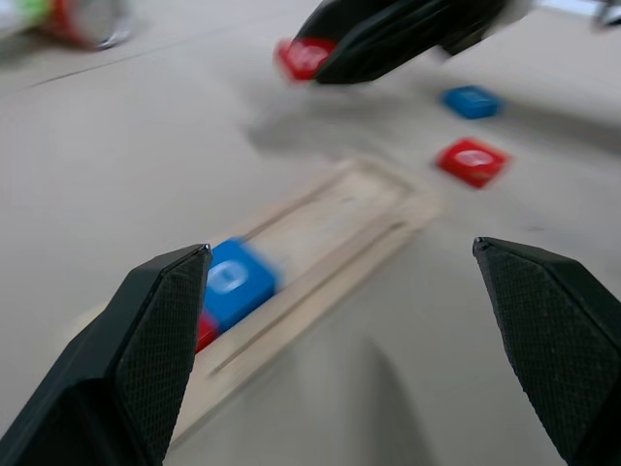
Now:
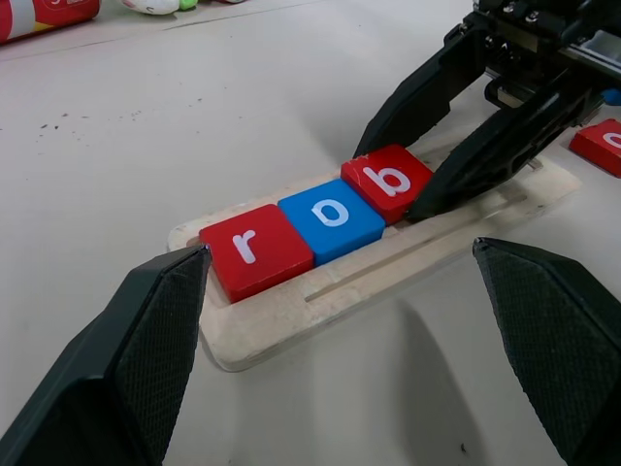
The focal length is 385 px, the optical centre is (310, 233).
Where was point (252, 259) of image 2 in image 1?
hidden
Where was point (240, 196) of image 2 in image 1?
hidden
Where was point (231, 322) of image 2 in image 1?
hidden
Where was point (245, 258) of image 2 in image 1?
hidden
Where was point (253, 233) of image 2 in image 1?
hidden
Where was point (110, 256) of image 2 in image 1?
[5, 373]
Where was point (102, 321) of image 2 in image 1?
on the gripper
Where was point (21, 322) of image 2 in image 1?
out of view
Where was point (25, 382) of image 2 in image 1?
out of view
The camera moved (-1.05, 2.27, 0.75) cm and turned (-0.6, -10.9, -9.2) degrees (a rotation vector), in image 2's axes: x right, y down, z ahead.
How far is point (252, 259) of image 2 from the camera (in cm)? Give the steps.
In image 1: hidden, so can't triangulate
Estimated depth ≈ 13.1 cm
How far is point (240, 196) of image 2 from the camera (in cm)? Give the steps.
In image 1: hidden, so can't triangulate
Estimated depth ≈ 16.7 cm
